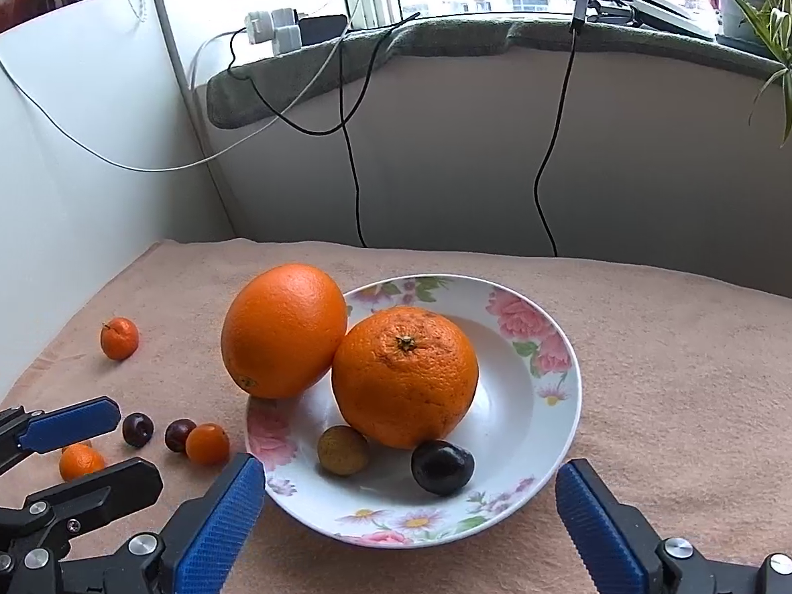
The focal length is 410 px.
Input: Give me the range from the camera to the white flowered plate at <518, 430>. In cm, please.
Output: The camera is 20.1 cm from the white flowered plate at <518, 430>.
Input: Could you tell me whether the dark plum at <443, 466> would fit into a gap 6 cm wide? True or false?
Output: True
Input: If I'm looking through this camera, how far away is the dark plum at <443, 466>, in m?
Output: Roughly 0.176 m.
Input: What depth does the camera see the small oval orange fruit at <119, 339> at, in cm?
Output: About 31.7 cm from the camera.
